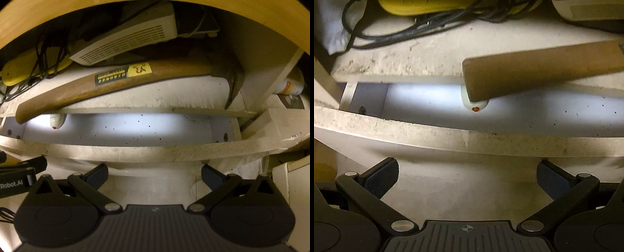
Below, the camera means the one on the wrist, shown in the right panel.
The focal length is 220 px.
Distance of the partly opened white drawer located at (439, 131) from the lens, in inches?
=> 5.2in
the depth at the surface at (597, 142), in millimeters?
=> 129mm
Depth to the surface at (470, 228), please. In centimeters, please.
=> 6.3cm
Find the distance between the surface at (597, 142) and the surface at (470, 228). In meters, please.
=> 0.110m
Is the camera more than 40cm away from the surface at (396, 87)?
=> No
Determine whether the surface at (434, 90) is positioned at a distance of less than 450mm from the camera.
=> Yes
